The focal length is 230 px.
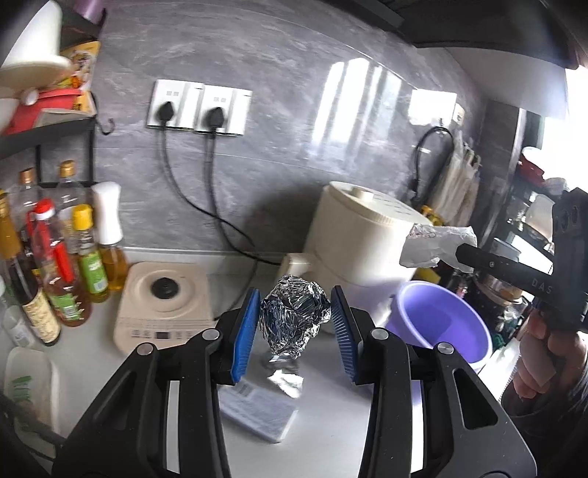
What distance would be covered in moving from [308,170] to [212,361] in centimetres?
44.3

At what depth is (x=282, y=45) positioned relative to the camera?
12.25 inches

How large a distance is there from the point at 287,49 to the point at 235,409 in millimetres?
585

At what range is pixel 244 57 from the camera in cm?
30.4

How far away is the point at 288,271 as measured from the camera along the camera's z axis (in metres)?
0.39

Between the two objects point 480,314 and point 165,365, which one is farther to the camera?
point 480,314

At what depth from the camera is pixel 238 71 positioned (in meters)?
0.32

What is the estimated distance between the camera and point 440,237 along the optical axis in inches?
7.13

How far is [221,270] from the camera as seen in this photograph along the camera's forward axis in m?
0.49

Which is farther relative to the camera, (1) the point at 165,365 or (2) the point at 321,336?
(2) the point at 321,336

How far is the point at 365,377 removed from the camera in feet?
0.21

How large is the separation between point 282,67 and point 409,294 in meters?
0.47

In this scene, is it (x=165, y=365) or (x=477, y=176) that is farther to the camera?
(x=477, y=176)

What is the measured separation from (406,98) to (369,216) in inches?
15.48

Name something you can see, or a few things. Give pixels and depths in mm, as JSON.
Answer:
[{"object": "white desk", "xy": [323, 411], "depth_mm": 262}, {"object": "flat packet", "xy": [257, 411], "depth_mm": 227}, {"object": "foil scrap", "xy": [284, 378], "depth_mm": 269}, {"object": "crumpled foil ball", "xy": [294, 316], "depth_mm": 113}]

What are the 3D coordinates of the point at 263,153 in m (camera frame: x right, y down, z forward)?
(-0.058, -0.160, 0.414)

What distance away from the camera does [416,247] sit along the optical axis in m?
0.19

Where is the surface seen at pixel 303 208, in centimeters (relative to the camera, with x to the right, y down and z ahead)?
(2.2, -6.3, 50.8)
